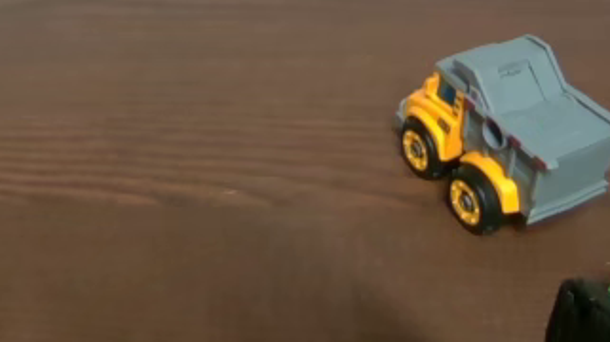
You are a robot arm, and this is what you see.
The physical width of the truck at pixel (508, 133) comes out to 3.5 inches.
